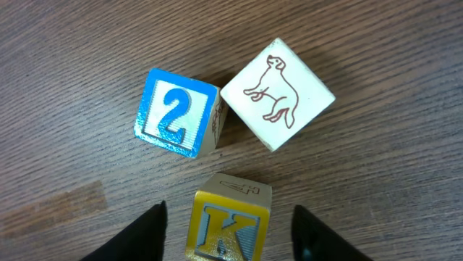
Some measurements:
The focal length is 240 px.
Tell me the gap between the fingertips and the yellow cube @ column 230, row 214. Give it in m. approx 0.007 m
